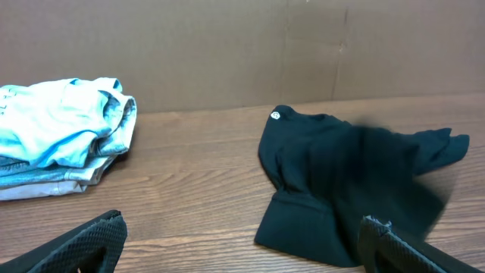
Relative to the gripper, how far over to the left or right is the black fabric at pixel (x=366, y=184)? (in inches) Right: 6.7 inches.
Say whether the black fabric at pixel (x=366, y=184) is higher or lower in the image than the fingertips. Higher.
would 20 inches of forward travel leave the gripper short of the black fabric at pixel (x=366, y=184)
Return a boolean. False
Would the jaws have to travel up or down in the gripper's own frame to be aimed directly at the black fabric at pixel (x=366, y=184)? Down.
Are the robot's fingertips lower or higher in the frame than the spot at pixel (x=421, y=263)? Higher.
